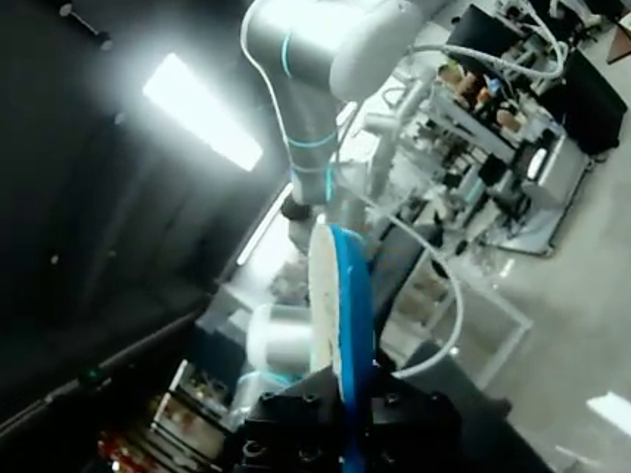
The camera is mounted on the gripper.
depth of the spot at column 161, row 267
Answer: 4.41 m
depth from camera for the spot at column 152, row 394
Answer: 3.80 m
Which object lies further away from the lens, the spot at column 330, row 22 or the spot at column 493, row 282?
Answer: The spot at column 493, row 282
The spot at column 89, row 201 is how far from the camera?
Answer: 2.48 m
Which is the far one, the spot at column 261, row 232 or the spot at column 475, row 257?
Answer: The spot at column 261, row 232
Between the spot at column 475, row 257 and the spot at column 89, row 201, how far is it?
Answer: 3.60 m
